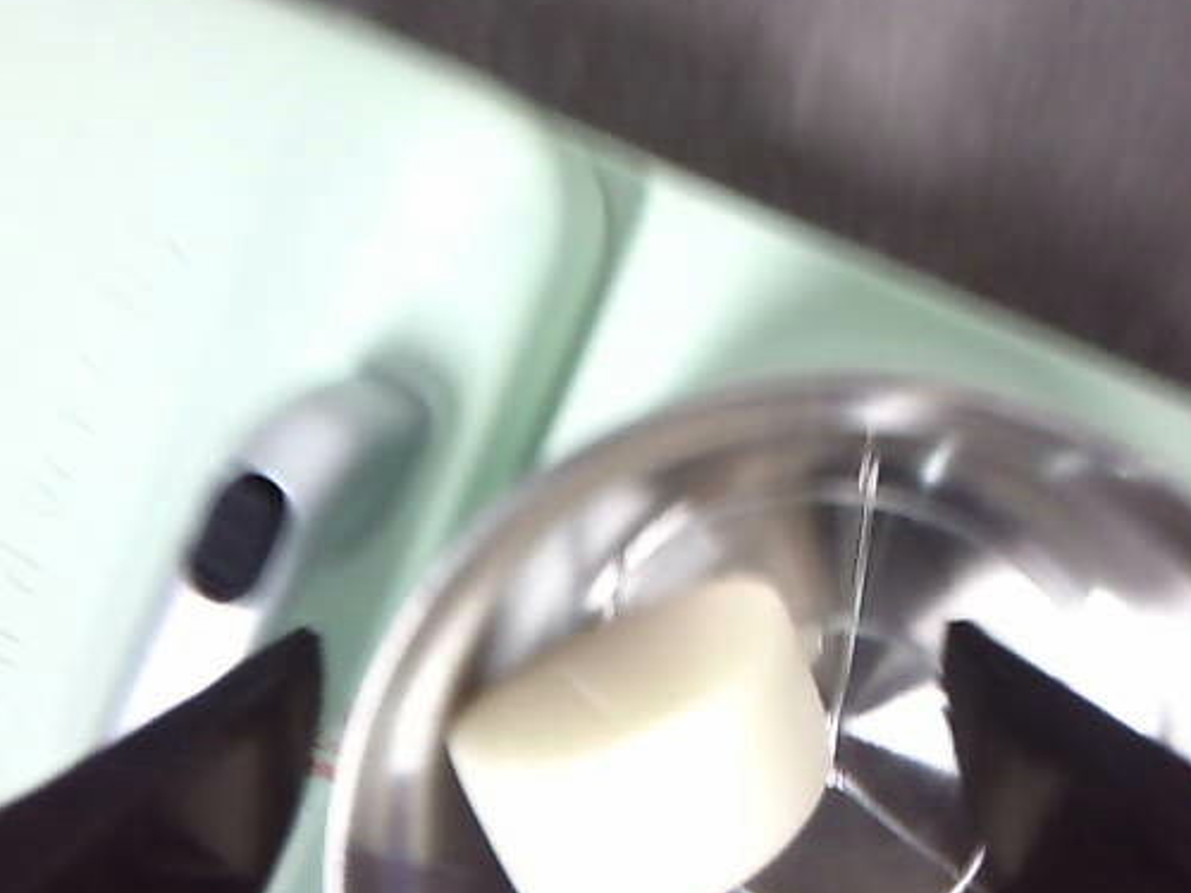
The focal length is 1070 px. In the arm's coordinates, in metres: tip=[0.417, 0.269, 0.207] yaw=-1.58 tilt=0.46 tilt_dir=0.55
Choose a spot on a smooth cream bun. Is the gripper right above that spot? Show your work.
Smooth cream bun: at (650, 777)
Where the gripper would land: (718, 589)
Gap right in the image ~ -0.007 m
Gap up in the image ~ -0.024 m
Image right, in the arm's axes = (cos(yaw), sin(yaw)) = (cos(-1.58), sin(-1.58)) = (-0.009, -1.000)
Image up, in the arm's axes = (-sin(yaw), cos(yaw)) = (1.000, -0.009)
Move = gap right * image right + gap up * image up = -0.007 * (-0.009, -1.000) + (-0.024) * (1.000, -0.009) = (-0.024, 0.007) m
New position = tip + move = (0.417, 0.269) + (-0.024, 0.007) = (0.393, 0.276) m
Distance to move = sqrt((-0.024)**2 + 0.007**2) = 0.025 m
Lined up (within 0.02 m)? 0.025 >= 0.02, so no
